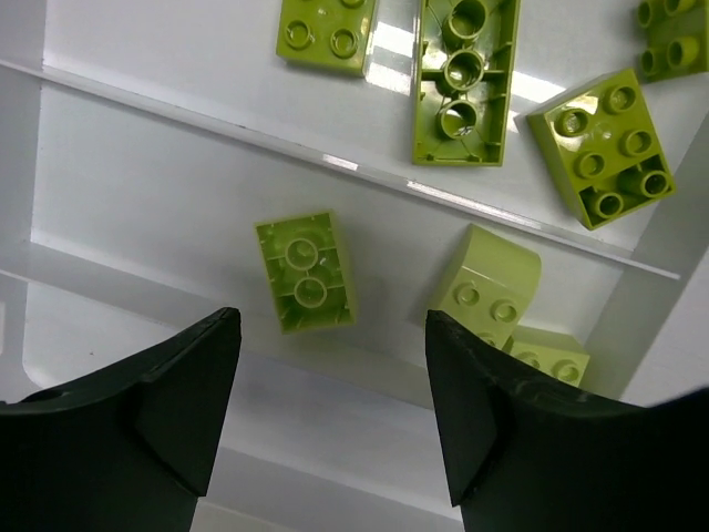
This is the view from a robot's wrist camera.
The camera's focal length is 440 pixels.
Would the white tray at 166,105 get closer to the centre if the camera's view shifted left? yes
If pixel rows were numbered from the bottom of the photo upward, which of the long green brick at 460,77 or the curved green brick at 487,283 would sit on a higher-numbered row? the long green brick
If the image is rotated 180 degrees, which side of the lime green brick at 305,272 does the long green brick at 460,77 end up on: left or right? left
If you covered the left half of this photo with your hand, would most of the white tray at 166,105 still be visible? no
If you subtract the horizontal image position of the curved green brick at 487,283 from that of the lime green brick at 305,272, measured from the left edge, is the result positive? no
